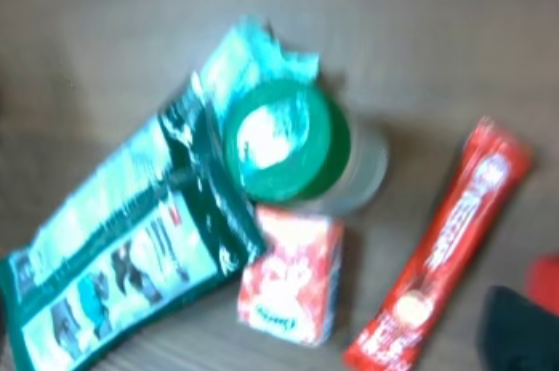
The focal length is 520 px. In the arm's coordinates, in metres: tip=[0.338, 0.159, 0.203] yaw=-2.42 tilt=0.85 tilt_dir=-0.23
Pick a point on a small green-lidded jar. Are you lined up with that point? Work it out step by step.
Small green-lidded jar: pixel (305, 155)
Going straight down, the gripper lands at: (473, 267)
Offset right in the image ~ -0.057 m
Offset up in the image ~ 0.053 m
Image right, in the arm's axes = (cos(yaw), sin(yaw)) = (cos(-2.42), sin(-2.42)) = (-0.751, -0.661)
Image up, in the arm's axes = (-sin(yaw), cos(yaw)) = (0.661, -0.751)
Move = offset right * image right + offset up * image up = -0.057 * (-0.751, -0.661) + 0.053 * (0.661, -0.751) = (0.078, -0.002) m
New position = tip + move = (0.338, 0.159) + (0.078, -0.002) = (0.416, 0.157) m
Length of the move = sqrt(0.078**2 + (-0.002)**2) = 0.078 m
Lined up (within 0.02 m)? 0.078 >= 0.02, so no
